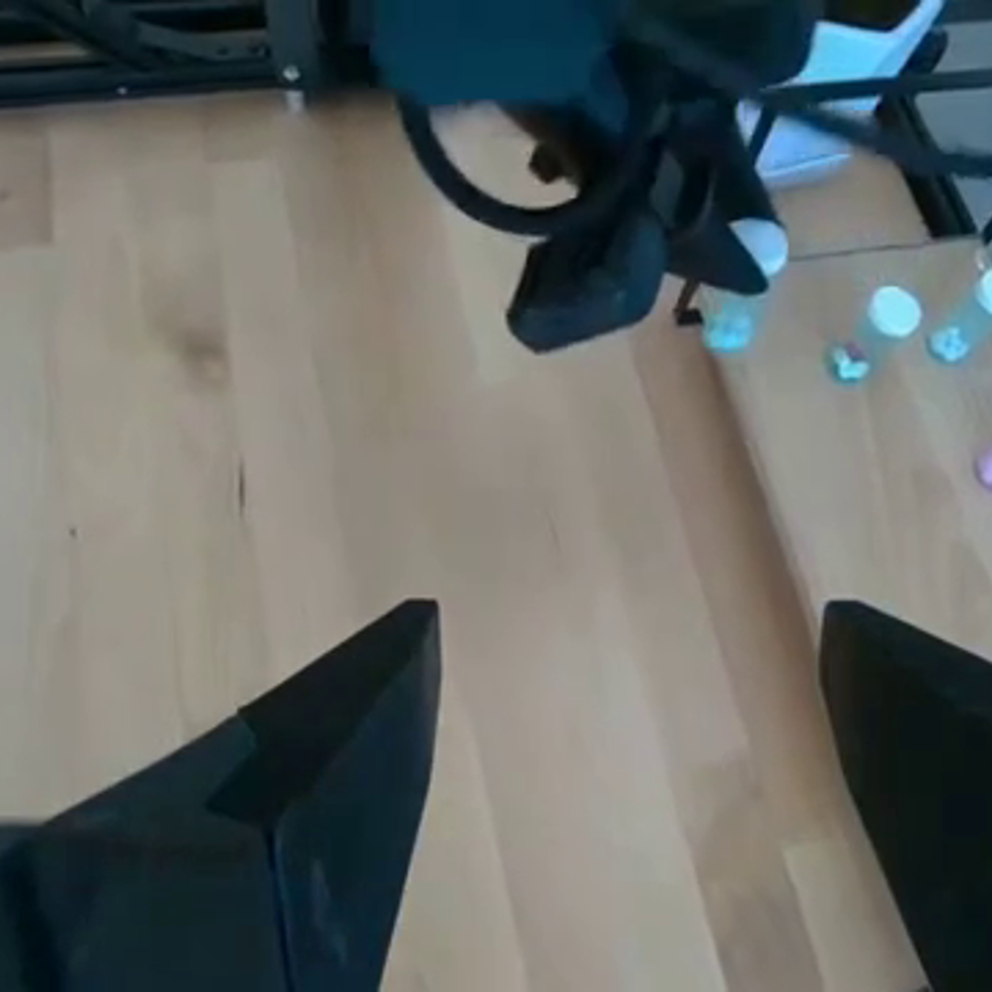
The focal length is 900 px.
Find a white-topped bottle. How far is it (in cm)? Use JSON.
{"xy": [891, 315], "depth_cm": 46.1}
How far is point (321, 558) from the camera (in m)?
0.482
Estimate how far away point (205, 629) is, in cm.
46.1
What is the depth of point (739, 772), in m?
0.467
